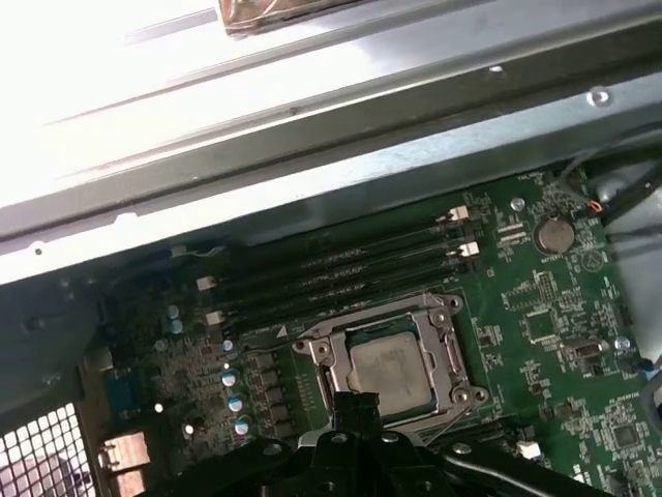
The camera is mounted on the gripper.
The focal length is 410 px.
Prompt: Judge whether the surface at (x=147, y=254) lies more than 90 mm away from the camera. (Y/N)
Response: Y

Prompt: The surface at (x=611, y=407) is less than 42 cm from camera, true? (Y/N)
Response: Y

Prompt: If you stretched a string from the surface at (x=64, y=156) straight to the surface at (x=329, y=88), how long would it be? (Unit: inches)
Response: 7.3 in

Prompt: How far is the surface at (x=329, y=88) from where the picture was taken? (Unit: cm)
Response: 27.4 cm

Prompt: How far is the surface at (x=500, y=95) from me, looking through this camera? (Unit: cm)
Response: 9.5 cm

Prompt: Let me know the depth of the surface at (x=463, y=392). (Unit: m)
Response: 0.232 m

